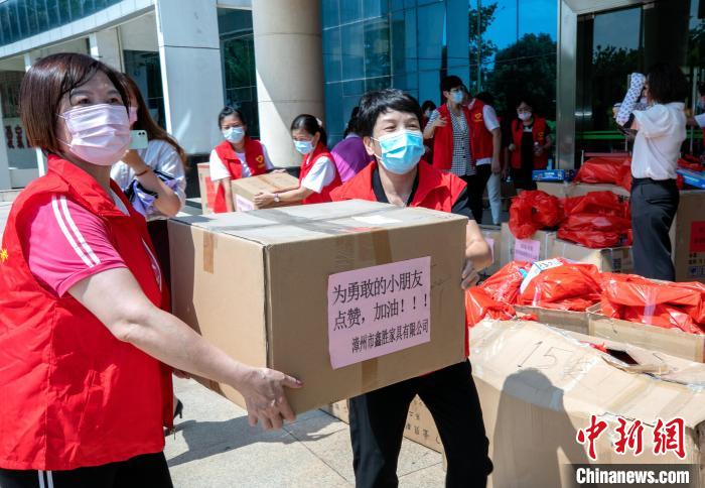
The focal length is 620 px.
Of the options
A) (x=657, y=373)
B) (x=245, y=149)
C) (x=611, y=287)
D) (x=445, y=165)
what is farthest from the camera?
(x=445, y=165)

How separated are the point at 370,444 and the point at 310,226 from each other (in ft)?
2.78

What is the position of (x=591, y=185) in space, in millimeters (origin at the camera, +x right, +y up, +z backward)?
(2055, 506, -5363)

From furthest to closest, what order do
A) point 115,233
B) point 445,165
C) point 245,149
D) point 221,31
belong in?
point 221,31 > point 445,165 > point 245,149 > point 115,233

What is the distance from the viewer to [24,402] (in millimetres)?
1413

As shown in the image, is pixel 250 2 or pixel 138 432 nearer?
pixel 138 432

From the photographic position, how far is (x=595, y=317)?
3.08 m

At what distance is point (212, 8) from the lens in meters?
11.4

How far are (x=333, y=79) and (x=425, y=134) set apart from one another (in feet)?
36.7

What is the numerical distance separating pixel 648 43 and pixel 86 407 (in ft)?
31.0

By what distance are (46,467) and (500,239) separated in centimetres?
456

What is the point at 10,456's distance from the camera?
144 cm

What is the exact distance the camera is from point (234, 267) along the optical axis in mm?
1479

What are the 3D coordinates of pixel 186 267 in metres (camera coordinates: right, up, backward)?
(-0.45, -0.06, -1.70)

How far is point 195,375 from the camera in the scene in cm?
165

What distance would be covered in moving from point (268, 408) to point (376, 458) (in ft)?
2.44

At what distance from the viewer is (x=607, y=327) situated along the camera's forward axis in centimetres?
301

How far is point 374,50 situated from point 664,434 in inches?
588

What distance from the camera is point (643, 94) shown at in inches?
165

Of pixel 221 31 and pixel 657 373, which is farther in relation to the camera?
pixel 221 31

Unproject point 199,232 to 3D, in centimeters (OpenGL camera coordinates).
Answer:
(-39, 3, -161)

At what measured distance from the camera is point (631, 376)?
2227mm

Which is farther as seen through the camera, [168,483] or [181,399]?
[181,399]
